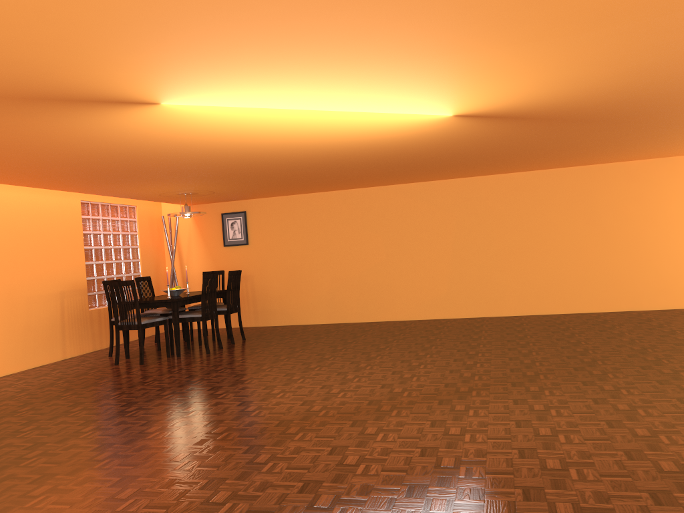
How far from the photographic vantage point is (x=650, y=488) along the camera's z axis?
2096 mm

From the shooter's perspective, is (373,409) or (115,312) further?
(115,312)

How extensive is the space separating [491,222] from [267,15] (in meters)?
5.61

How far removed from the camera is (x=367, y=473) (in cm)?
243

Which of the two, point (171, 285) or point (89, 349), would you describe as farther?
point (171, 285)

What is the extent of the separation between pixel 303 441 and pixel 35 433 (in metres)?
1.66

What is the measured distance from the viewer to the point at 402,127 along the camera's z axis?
3934 mm

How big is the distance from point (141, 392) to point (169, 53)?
9.35ft

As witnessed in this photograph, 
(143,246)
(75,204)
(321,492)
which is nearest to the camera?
(321,492)

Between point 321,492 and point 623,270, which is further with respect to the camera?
point 623,270

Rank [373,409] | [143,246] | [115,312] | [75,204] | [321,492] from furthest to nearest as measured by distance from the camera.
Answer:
[143,246], [75,204], [115,312], [373,409], [321,492]

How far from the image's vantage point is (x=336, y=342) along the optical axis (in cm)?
607

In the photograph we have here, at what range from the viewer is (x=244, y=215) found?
7.95 metres

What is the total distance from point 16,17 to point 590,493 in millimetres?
2471

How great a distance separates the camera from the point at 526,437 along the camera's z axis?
273 cm

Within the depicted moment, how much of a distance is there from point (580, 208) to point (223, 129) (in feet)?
15.8

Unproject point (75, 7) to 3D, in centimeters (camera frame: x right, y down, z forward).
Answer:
(-81, -76, 179)

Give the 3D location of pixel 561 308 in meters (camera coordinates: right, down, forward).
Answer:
(2.59, 0.62, 6.99)

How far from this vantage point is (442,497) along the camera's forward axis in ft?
7.06

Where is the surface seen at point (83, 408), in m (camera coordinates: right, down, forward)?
(-1.73, 1.02, 3.96)

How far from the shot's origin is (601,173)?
684 centimetres

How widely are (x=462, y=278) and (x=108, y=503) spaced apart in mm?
5550

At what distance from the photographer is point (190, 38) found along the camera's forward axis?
2.11m
